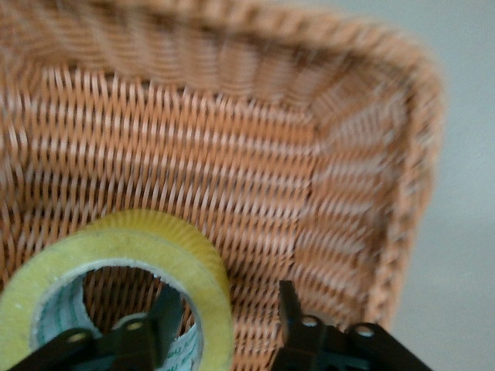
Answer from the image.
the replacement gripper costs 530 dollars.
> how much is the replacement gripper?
530 dollars
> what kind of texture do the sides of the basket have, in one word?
woven
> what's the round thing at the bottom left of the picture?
a roll of yellow tape
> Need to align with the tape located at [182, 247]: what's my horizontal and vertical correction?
2.0 cm left; 3.5 cm up
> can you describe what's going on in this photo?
a brown wicker basket fills most of the view, with a roll of yellow tape at the lower left. two black gripper fingers poke in from the bottom edge, and there's a plain greyish surface off to the right. the picture is a little blurry.
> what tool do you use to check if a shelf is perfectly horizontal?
a spirit level
